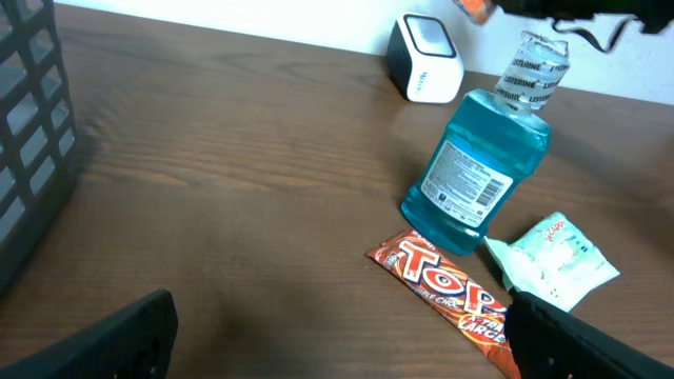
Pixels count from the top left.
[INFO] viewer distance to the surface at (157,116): 35 cm
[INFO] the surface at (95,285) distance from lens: 22 cm
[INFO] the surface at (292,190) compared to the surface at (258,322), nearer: The surface at (258,322)
